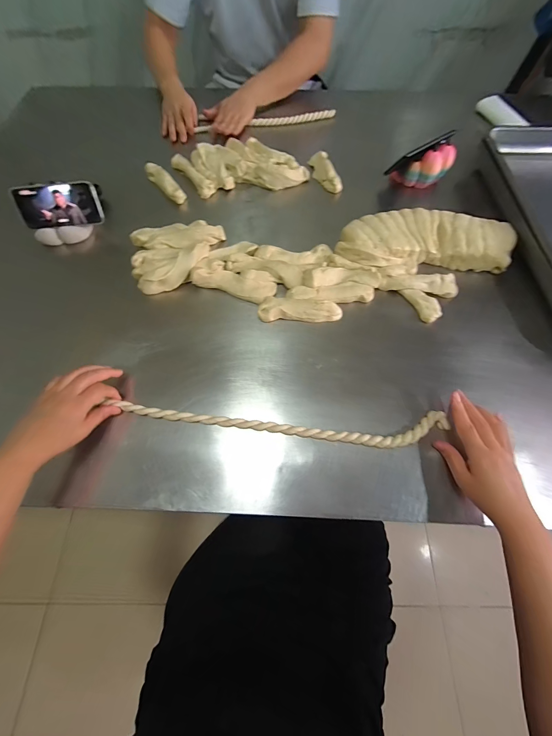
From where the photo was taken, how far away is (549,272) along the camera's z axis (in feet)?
1.61

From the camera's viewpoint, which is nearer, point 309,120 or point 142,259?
point 142,259

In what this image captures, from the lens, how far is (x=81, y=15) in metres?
1.02

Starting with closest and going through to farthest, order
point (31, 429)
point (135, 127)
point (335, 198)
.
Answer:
point (31, 429), point (335, 198), point (135, 127)

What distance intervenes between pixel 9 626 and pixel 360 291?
48.14 inches

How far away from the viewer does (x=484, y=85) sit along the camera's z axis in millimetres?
1194

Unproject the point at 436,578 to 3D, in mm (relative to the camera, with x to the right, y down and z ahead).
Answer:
(492, 644, 847)

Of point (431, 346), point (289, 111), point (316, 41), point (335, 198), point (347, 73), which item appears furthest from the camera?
point (347, 73)

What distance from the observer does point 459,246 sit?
52.9 cm

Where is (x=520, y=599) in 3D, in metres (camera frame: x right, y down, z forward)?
(0.269, 0.255, 0.305)

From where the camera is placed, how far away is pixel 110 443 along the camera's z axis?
410mm

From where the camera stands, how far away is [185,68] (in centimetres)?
107.8

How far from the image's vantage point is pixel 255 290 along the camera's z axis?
0.50 m

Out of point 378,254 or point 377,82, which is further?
point 377,82

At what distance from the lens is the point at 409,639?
0.87 m

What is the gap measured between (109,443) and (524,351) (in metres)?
0.67

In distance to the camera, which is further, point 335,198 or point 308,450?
point 335,198

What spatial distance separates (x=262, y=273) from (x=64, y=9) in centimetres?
142.3

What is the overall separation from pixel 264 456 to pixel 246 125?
0.86 metres

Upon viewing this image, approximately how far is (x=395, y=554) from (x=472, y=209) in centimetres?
107.4

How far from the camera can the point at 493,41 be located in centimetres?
110.5

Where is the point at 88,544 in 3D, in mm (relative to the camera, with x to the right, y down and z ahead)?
(-558, 527, 824)

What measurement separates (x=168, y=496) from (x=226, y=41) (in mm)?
1229
